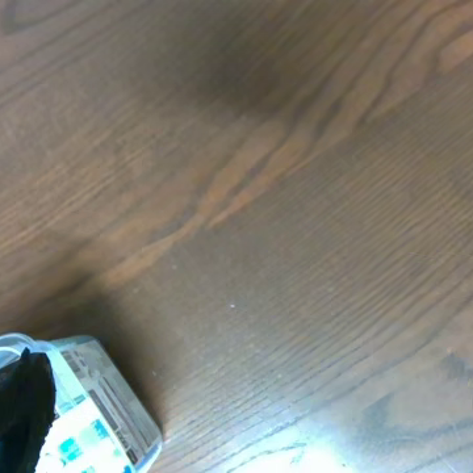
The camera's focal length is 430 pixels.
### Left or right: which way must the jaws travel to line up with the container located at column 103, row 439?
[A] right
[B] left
[B] left

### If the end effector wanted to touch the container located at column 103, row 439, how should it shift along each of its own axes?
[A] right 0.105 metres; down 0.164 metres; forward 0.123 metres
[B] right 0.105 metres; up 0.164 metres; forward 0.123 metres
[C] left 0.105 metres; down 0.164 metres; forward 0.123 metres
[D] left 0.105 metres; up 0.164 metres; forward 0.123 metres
[C] left 0.105 metres; down 0.164 metres; forward 0.123 metres

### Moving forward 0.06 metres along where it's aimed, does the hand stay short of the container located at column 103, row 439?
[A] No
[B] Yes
[B] Yes

